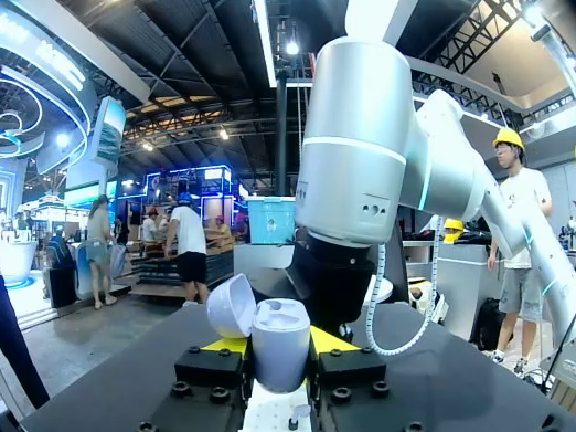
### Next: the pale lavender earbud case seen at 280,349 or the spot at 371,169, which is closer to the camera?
The pale lavender earbud case seen at 280,349

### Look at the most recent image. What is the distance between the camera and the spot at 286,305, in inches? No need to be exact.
~4 in

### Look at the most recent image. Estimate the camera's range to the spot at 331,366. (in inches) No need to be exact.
~3 in

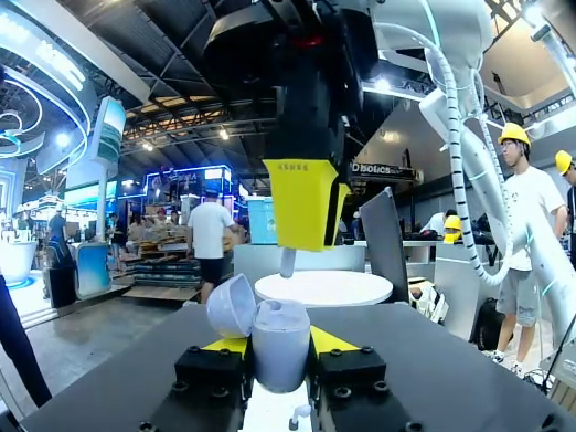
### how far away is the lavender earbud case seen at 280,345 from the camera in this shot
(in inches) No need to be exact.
~3 in

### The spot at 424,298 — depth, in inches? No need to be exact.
~47 in

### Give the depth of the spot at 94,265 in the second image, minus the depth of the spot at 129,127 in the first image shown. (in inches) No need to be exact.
-121 in

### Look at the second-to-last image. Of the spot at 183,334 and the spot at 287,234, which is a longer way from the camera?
The spot at 287,234

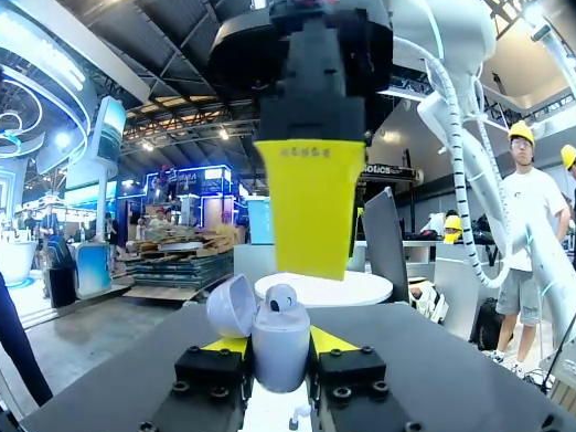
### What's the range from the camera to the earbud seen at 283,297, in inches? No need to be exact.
~4 in

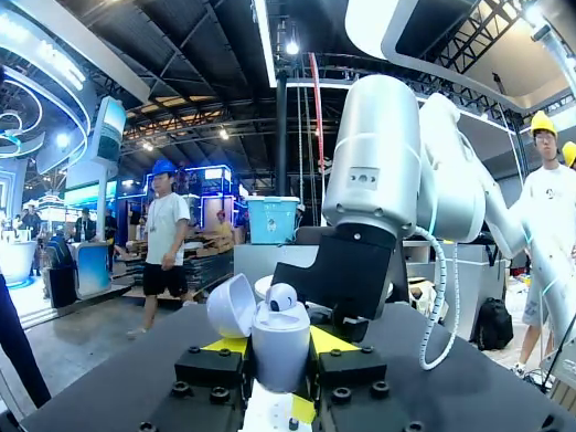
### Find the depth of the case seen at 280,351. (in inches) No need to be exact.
~3 in

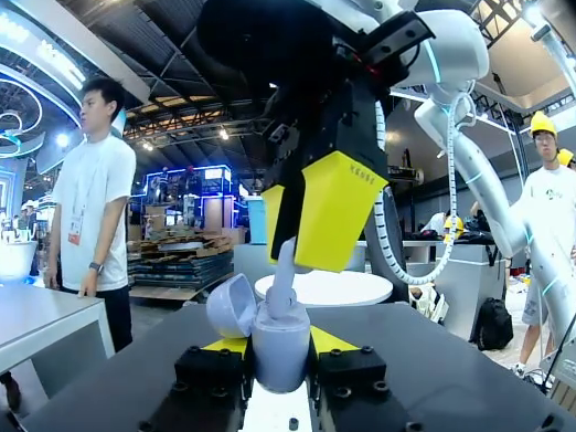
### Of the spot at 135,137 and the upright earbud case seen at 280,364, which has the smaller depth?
The upright earbud case seen at 280,364

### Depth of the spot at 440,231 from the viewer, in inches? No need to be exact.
~102 in

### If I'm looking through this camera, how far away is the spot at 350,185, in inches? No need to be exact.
~3 in

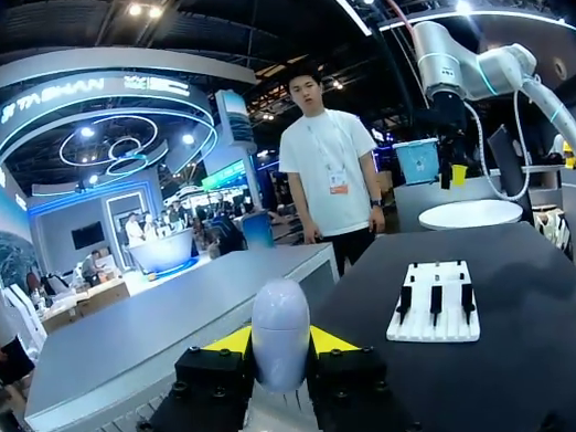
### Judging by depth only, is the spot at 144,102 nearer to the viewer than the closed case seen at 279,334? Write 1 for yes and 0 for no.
0

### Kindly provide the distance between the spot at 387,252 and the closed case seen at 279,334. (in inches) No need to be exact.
~29 in

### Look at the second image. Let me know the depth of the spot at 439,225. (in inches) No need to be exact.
~106 in

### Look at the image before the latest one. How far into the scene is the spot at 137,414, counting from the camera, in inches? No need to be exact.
~6 in

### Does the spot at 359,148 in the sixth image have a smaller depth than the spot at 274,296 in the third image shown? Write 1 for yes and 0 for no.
0

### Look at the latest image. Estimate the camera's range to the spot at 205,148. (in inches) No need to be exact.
~198 in

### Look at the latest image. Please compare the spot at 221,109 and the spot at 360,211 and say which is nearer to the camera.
The spot at 360,211

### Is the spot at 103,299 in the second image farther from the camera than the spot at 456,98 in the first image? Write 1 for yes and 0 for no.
0

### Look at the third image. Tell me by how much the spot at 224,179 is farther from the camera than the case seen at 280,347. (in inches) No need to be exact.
~237 in

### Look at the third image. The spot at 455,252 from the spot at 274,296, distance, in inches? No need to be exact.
~86 in

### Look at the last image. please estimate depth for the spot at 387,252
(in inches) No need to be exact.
~28 in

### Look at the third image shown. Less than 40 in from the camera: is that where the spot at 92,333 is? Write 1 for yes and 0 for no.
0

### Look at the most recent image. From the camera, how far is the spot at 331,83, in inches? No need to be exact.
~219 in

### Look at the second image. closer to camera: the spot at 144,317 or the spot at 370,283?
The spot at 370,283

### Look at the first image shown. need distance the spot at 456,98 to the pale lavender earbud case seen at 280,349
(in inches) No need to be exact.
~190 in

